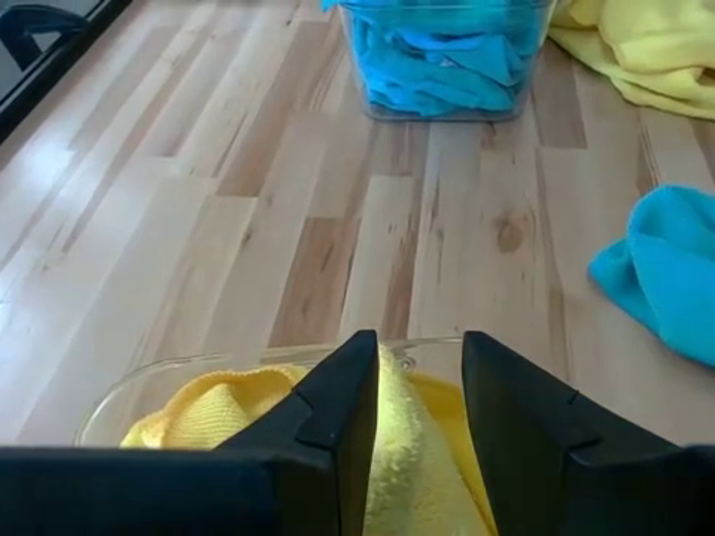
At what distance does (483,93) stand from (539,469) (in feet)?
1.242

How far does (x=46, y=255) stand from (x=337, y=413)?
395 mm

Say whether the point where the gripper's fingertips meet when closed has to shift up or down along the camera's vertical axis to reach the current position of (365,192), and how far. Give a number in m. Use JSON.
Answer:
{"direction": "up", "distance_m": 0.080}

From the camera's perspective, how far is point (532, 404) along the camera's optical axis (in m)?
0.069

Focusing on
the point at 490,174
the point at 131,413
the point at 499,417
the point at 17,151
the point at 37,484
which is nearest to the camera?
the point at 37,484

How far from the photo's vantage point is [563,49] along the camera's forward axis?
0.483m

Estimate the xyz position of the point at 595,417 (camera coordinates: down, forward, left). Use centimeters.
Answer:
(2.1, 6.4, -3.3)

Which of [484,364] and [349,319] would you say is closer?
[484,364]

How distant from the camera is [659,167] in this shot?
371 millimetres

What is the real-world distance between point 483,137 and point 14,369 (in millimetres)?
389

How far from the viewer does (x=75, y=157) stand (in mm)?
455

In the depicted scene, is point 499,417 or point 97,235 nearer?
point 499,417

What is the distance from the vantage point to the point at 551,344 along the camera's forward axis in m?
0.291

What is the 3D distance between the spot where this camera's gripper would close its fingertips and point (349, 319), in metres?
0.211

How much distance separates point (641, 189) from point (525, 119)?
0.388 feet

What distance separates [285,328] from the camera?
1.046 feet

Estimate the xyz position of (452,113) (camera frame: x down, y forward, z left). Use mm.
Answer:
(-136, 423, -84)

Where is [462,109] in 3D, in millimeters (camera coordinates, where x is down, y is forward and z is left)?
(-138, 416, -92)

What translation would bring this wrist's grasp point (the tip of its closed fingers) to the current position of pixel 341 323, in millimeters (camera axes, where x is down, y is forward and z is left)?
(16, 208, 26)

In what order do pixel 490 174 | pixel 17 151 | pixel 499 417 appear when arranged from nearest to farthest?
1. pixel 499 417
2. pixel 490 174
3. pixel 17 151

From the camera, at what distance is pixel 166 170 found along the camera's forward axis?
43.0 cm

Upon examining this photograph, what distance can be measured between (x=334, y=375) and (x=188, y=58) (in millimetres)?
559

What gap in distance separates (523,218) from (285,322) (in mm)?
189

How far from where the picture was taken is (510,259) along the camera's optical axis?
0.333 m

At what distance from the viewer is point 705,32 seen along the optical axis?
1.324 feet

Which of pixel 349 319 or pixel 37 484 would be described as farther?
pixel 349 319

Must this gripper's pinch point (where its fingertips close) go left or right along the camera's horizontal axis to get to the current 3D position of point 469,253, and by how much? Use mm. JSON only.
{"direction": "right", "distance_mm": 64}
